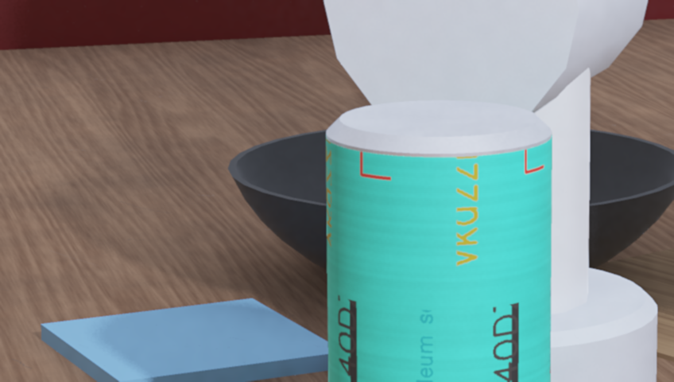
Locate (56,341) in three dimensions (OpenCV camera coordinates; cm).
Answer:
(-10.4, 5.6, 99.2)

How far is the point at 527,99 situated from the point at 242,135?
0.552 meters

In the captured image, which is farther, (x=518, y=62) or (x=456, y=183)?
(x=518, y=62)

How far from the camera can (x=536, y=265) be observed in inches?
30.42

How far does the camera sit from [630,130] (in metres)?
1.407

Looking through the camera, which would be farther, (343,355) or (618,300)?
(618,300)

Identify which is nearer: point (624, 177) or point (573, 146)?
point (573, 146)

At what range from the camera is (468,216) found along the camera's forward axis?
755 mm

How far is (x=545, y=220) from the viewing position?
0.775 m

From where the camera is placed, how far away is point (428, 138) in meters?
0.754

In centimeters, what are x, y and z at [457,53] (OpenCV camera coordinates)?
(3.9, -4.4, 86.6)

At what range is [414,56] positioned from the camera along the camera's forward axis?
87.2cm

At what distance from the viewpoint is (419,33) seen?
2.853ft

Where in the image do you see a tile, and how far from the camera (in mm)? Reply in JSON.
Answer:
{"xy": [190, 344], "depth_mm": 977}

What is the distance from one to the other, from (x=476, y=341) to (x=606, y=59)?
192 millimetres

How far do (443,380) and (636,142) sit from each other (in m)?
0.387

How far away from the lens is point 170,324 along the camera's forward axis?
3.301 feet

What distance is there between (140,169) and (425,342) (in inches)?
22.47
